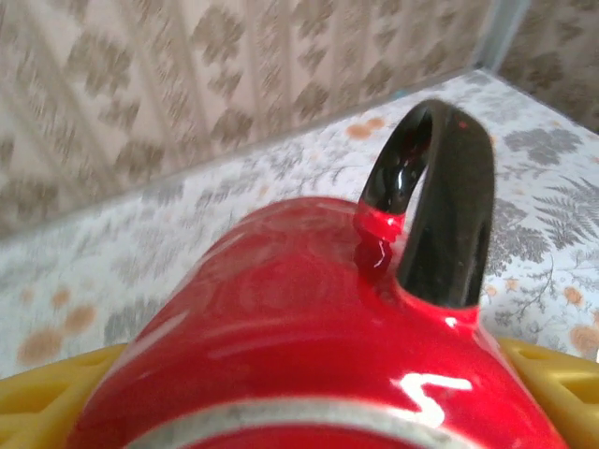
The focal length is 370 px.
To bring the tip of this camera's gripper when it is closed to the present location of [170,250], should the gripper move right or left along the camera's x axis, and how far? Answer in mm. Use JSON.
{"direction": "left", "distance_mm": 160}

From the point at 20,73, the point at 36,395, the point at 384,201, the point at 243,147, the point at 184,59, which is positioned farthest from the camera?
the point at 243,147

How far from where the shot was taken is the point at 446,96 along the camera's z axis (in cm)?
66.1

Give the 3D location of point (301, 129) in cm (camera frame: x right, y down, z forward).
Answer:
(-0.1, -15.8, 60.2)

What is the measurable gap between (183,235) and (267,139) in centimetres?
22.5

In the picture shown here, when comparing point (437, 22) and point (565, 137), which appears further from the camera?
point (437, 22)

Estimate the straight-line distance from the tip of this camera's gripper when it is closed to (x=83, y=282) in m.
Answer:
0.403

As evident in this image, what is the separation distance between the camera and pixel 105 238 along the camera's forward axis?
0.448 meters

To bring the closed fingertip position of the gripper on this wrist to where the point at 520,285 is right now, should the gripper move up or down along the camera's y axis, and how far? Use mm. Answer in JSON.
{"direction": "down", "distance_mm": 35}

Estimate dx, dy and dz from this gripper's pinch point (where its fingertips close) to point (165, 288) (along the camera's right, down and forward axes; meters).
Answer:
(-0.155, 0.036, 0.311)

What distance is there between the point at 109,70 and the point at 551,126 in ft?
2.204

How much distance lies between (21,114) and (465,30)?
731mm

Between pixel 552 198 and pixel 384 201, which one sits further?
pixel 552 198

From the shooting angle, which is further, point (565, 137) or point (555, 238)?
point (565, 137)

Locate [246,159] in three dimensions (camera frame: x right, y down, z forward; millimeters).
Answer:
(-84, -98, 543)

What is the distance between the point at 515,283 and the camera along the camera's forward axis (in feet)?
1.369

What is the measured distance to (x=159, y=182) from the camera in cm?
51.0

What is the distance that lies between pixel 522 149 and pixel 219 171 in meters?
0.472

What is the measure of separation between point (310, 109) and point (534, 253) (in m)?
0.395

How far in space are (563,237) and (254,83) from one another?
464 mm

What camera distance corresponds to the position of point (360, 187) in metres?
0.511

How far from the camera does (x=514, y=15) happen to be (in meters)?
0.680

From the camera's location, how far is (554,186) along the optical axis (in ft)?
1.703

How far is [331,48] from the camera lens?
55.4cm

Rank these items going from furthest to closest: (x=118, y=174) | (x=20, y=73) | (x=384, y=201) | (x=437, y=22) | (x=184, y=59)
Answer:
(x=437, y=22)
(x=118, y=174)
(x=184, y=59)
(x=20, y=73)
(x=384, y=201)

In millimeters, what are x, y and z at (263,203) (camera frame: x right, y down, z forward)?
(-52, -29, 487)

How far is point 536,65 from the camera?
0.698m
